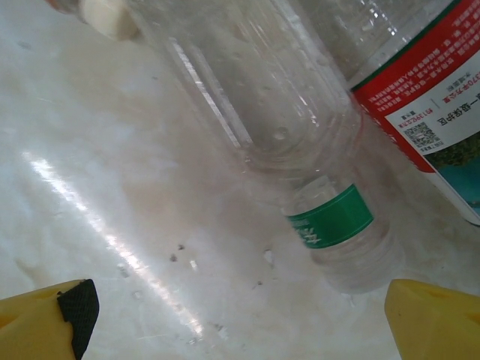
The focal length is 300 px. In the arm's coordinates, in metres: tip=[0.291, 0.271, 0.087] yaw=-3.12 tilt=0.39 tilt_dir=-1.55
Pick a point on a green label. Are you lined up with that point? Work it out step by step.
Green label: pixel (337, 220)
Where the gripper would land: (240, 236)
Gap right in the image: about 0.039 m
Gap up in the image: about 0.018 m
Image right, in the arm's axes = (cos(yaw), sin(yaw)) = (cos(-3.12), sin(-3.12)) = (-1.000, -0.022)
Image up, in the arm's axes = (-sin(yaw), cos(yaw)) = (0.022, -1.000)
Move = gap right * image right + gap up * image up = 0.039 * (-1.000, -0.022) + 0.018 * (0.022, -1.000) = (-0.039, -0.019) m
Goal = tip + move = (0.291, 0.271) + (-0.039, -0.019) = (0.252, 0.252) m
Length of the move = sqrt((-0.039)^2 + (-0.019)^2) = 0.043 m
Lined up (within 0.02 m)? 0.043 >= 0.02, so no
